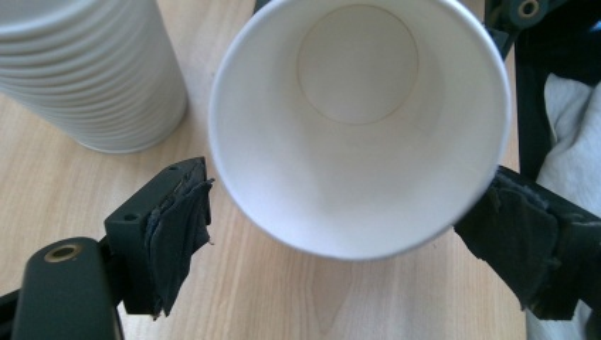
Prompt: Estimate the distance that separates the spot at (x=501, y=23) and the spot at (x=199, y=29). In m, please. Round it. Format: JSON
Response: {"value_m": 0.18}

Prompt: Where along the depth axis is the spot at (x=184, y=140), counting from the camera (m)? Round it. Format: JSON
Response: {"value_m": 0.18}

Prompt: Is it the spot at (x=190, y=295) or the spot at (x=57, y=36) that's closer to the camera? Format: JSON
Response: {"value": "spot at (x=57, y=36)"}

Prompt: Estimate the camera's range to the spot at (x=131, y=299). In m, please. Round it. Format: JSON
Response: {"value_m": 0.07}

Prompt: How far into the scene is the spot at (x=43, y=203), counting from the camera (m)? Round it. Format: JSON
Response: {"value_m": 0.16}

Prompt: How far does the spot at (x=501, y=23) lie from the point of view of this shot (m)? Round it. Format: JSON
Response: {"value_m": 0.10}

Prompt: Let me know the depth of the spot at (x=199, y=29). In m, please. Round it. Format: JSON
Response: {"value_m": 0.21}

